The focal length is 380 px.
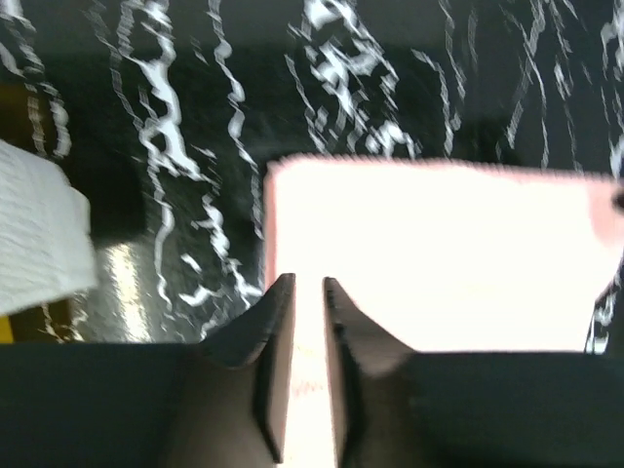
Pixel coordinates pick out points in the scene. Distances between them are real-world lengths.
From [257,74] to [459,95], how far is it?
0.130 metres

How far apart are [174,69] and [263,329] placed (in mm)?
168

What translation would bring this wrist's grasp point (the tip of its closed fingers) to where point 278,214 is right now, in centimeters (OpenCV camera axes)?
(-1.9, -3.3, 7.7)

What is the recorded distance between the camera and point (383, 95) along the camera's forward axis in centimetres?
23.2

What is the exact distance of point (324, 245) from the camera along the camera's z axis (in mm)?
231

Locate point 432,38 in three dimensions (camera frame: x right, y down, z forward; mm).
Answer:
(74, -124, 234)

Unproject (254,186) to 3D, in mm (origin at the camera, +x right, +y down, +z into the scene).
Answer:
(-34, -29, 220)

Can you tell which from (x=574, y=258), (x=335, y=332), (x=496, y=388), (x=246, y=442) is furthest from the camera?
(x=574, y=258)

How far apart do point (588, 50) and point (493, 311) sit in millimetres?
196

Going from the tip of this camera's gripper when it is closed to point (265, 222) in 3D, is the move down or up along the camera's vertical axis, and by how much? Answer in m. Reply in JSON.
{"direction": "up", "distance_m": 0.028}

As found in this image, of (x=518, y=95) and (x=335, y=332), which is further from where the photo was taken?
(x=518, y=95)

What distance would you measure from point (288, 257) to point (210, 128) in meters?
0.087

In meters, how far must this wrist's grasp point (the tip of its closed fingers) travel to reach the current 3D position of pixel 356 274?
0.092

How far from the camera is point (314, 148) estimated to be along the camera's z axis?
0.226m

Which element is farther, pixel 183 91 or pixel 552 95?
pixel 552 95

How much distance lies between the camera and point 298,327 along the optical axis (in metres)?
0.236

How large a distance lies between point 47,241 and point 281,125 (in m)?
0.130

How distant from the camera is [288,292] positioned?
0.120m

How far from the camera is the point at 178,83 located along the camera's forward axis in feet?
0.661

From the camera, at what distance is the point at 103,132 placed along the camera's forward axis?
19.6 centimetres

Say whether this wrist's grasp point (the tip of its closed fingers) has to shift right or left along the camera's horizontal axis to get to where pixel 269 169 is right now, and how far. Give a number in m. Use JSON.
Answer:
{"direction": "left", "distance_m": 0.024}

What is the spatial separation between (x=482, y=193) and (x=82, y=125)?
0.769 feet

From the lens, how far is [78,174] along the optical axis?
7.71 inches

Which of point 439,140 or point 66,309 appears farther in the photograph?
point 439,140

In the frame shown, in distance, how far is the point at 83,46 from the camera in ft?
0.615

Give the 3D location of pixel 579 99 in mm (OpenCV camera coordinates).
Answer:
(191, -99, 270)

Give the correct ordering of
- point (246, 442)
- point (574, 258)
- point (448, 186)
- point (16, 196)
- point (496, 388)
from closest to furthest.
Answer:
point (496, 388), point (246, 442), point (16, 196), point (448, 186), point (574, 258)
